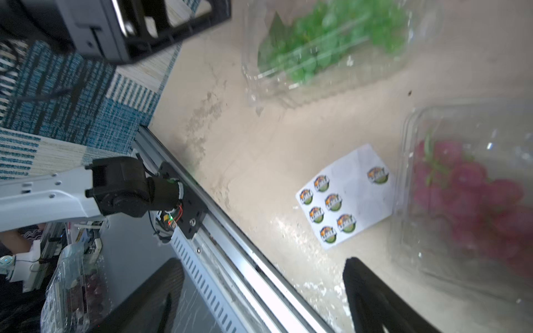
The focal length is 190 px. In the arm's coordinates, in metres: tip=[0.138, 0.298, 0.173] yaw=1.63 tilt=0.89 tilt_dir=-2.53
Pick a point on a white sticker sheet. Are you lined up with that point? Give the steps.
White sticker sheet: pixel (346, 196)
Going straight down, the gripper lands at: (338, 241)
Error right in the image ≈ 0.015 m
Error up in the image ≈ 0.051 m
Image right, in the arm's axes = (cos(yaw), sin(yaw)) = (cos(1.63), sin(1.63)) = (-0.059, 0.998)
Image up, in the arm's axes = (-sin(yaw), cos(yaw)) = (-0.998, -0.059)
Move = error right × image right + error up × image up = 0.015 × (-0.059, 0.998) + 0.051 × (-0.998, -0.059) = (-0.052, 0.012) m
New position = tip + move = (0.138, 0.298) + (-0.052, 0.012) = (0.086, 0.310) m
Distance to move = √((-0.052)² + 0.012²) = 0.053 m
Lined up (within 0.02 m)? 0.053 ≥ 0.02, so no
